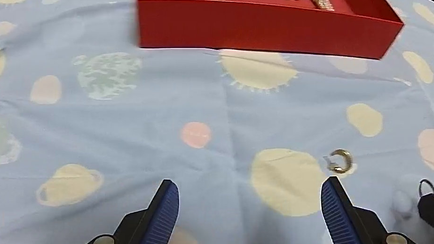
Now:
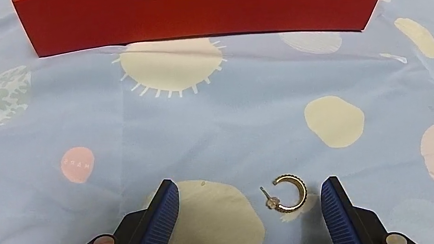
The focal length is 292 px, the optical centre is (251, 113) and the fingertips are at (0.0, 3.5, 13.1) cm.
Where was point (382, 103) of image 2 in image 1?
[394, 111]
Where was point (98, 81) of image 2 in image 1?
[202, 74]
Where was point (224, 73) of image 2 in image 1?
[297, 81]
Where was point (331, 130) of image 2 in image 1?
[363, 125]
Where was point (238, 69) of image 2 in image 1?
[304, 79]
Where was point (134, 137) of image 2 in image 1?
[237, 118]
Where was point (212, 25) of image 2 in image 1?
[284, 44]
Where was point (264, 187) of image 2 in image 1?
[326, 156]
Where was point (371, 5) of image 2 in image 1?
[389, 43]
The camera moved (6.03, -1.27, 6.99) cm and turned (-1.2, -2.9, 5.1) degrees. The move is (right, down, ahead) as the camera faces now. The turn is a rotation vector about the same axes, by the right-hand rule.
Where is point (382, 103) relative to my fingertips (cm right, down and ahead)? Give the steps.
In image 1: (394, 111)
Lens distortion: too large to triangulate
Depth ≈ 16.6 cm
Right of the camera ≈ 8.0 cm
Down from the camera ≈ -0.6 cm
Offset = (right, down, depth) - fingertips = (8.0, -0.6, 16.6) - (0.0, 3.5, 13.1) = (8.0, -4.1, 3.5) cm
Between the fingers? no
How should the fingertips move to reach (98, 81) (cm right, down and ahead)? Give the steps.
In image 1: (202, 74)
Lens distortion: too large to triangulate
Depth ≈ 15.2 cm
Right of the camera ≈ -8.9 cm
Down from the camera ≈ -1.8 cm
Offset = (right, down, depth) - fingertips = (-8.9, -1.8, 15.2) - (0.0, 3.5, 13.1) = (-8.9, -5.3, 2.1) cm
Between the fingers? no
